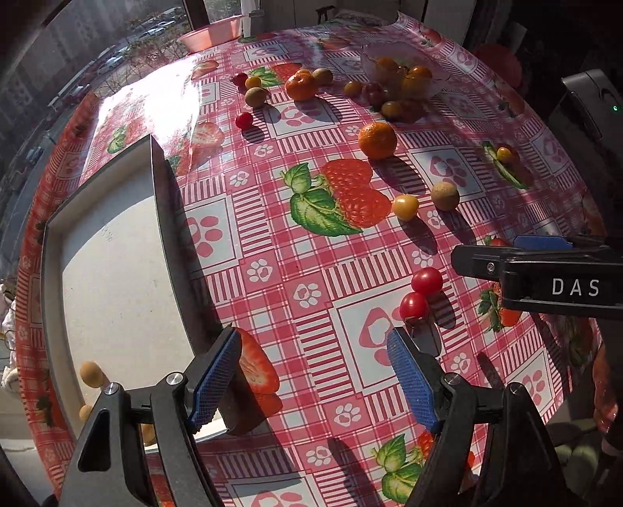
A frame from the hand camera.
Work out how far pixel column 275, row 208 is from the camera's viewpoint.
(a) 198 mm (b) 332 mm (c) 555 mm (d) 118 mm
a

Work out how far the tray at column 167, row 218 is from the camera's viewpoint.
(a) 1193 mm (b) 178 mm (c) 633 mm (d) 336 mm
b

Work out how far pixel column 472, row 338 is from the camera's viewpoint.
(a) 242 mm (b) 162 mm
b

